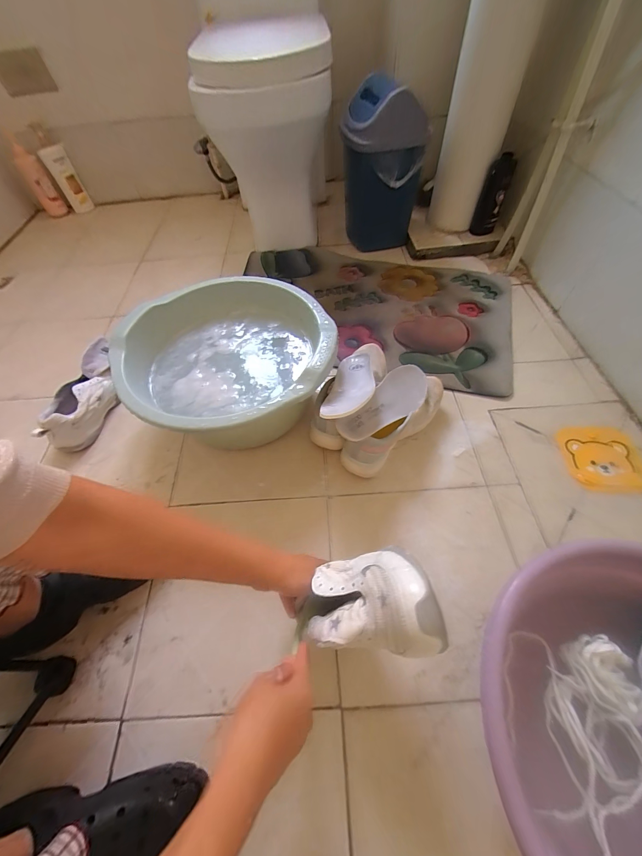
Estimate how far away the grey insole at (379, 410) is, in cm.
56.5
